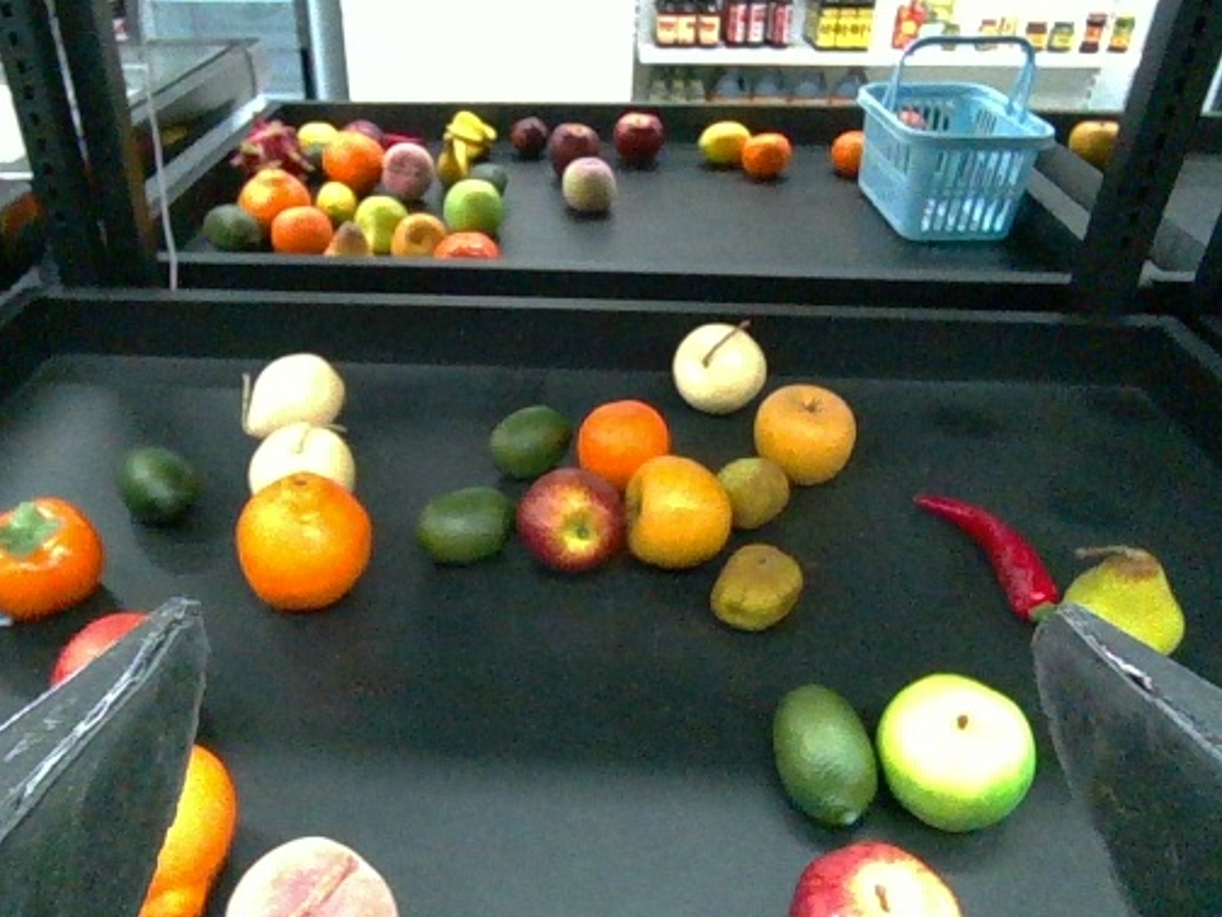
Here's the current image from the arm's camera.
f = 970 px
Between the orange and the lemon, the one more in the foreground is the orange.
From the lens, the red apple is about 72.5 centimeters away.
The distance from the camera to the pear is 64.3 centimeters.
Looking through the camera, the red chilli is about 74.7 centimeters away.
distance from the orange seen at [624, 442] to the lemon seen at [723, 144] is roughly 99.4 centimeters
